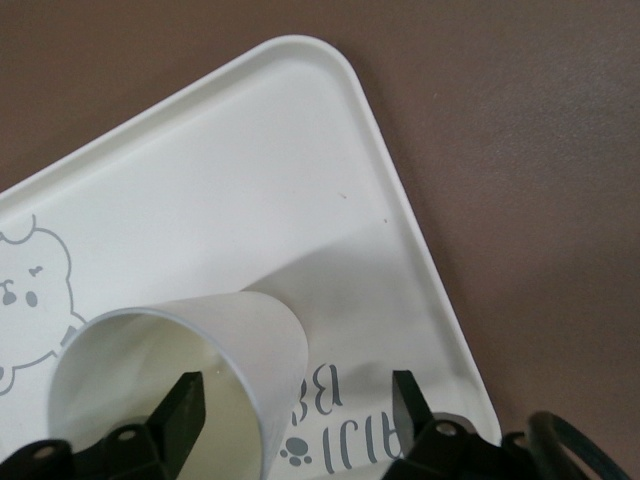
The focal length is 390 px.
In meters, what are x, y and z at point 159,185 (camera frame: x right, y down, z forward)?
(-0.085, -0.029, 0.201)

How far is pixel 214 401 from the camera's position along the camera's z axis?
18.0cm

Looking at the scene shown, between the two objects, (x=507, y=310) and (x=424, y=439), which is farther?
(x=507, y=310)

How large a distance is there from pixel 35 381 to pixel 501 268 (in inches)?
10.53

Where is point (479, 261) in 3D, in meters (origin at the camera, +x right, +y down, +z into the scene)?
(0.070, 0.009, 0.171)

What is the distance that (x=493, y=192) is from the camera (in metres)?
0.17

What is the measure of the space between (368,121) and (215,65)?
86 mm

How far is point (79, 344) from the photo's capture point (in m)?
0.12

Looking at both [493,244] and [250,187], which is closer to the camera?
[493,244]

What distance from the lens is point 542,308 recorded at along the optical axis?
167mm

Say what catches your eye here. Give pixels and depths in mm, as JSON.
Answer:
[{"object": "cup", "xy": [200, 350], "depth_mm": 185}, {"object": "tray", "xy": [251, 180], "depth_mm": 190}]

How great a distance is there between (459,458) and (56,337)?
22.8cm

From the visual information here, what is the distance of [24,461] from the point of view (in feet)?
0.32

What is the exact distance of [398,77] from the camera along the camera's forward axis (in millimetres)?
174

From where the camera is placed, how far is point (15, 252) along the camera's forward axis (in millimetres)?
225

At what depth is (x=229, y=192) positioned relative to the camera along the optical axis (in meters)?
0.19

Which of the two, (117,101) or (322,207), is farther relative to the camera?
(117,101)

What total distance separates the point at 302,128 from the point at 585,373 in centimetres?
16.5
